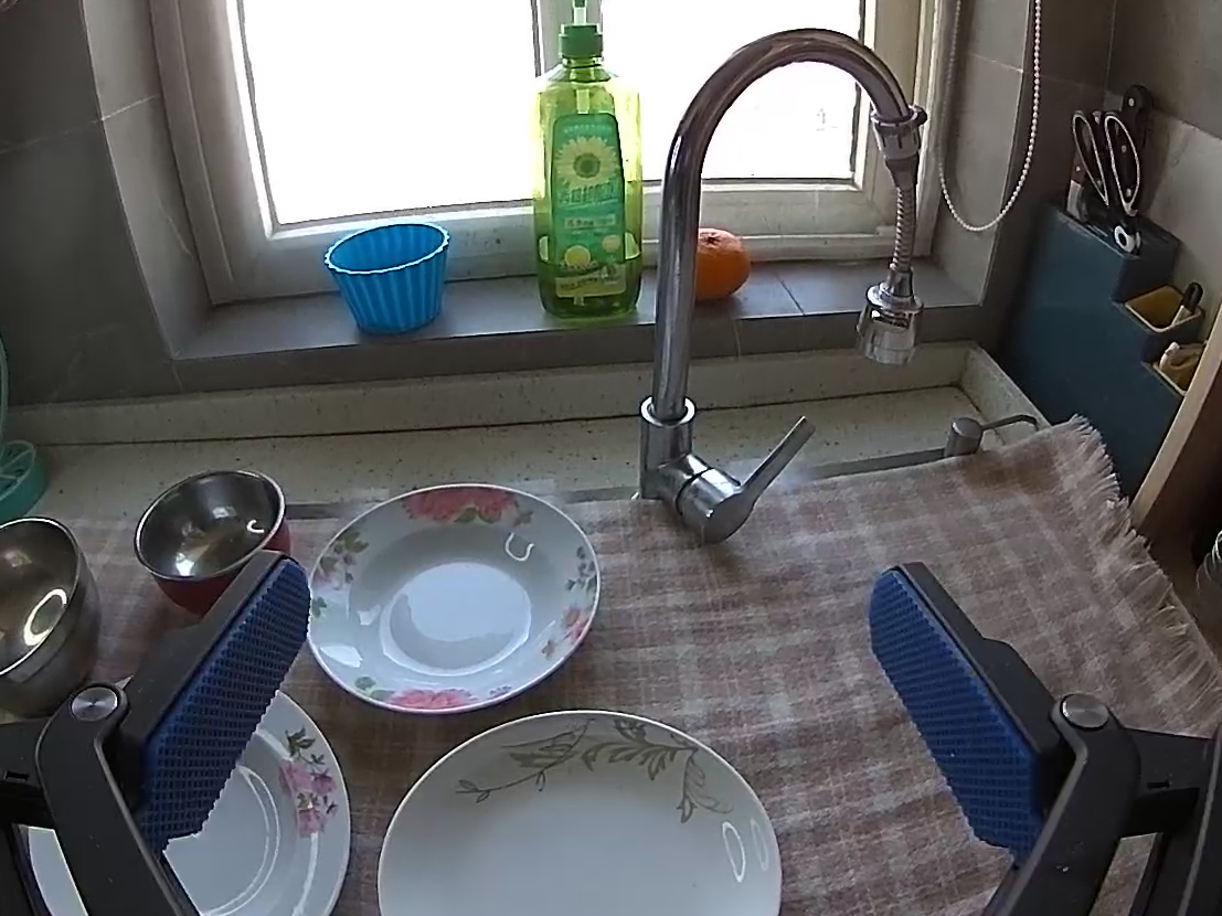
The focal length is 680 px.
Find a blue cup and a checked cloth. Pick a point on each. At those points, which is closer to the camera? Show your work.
Blue cup: at (390, 278), depth ~ 54.8 cm
Checked cloth: at (804, 642), depth ~ 37.2 cm
Depths: 37.2 < 54.8
Answer: checked cloth
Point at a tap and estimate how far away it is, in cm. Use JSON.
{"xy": [676, 305], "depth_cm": 40.2}
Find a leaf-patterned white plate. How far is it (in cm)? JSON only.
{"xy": [580, 880], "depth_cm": 25.8}
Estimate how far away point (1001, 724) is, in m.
0.067
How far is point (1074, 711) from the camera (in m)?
0.064
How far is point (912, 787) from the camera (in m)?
0.283
